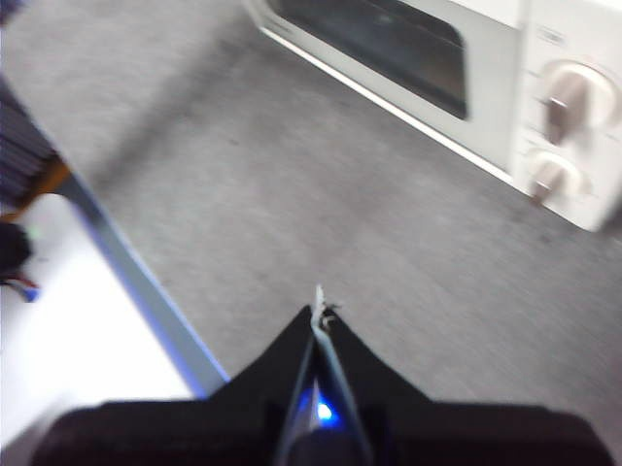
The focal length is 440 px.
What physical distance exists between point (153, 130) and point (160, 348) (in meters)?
0.25

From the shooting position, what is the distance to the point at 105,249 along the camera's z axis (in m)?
0.46

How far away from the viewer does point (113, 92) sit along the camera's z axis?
54.8 centimetres

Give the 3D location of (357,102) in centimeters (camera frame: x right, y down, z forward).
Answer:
(3.8, -12.7, 43.0)

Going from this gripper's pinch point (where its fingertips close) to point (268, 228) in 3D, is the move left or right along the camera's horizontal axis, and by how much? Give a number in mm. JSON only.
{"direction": "left", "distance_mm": 48}

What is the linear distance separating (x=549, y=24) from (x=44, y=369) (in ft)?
1.63

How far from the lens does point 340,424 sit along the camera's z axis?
90mm

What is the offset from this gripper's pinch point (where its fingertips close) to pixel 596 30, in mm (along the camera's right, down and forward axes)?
(107, -108, 48)

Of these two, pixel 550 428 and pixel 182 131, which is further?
pixel 182 131

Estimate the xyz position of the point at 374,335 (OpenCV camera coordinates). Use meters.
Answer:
(0.044, 0.082, 0.344)

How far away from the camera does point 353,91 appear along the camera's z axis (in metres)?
0.43

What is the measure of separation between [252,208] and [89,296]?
19.2 centimetres

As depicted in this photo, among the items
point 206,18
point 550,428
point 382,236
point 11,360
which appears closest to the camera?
point 550,428

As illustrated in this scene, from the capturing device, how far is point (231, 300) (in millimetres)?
393

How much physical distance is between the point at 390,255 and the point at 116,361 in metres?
0.27

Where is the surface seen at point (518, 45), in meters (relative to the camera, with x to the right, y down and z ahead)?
(0.095, -0.089, 0.210)

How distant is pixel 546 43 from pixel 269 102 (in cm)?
31.4

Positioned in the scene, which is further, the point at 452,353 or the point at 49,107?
the point at 49,107

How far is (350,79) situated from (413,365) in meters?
0.25

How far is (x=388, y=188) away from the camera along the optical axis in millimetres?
385

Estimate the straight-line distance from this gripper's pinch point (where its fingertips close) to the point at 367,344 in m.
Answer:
0.23

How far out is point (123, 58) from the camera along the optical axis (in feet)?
1.85

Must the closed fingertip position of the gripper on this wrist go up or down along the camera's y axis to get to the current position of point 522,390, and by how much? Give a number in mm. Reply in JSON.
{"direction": "down", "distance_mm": 79}

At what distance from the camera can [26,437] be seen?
412 mm

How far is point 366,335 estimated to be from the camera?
13.61 inches

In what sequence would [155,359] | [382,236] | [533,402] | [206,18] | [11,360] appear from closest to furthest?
1. [533,402]
2. [382,236]
3. [155,359]
4. [11,360]
5. [206,18]

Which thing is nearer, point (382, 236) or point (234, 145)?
point (382, 236)
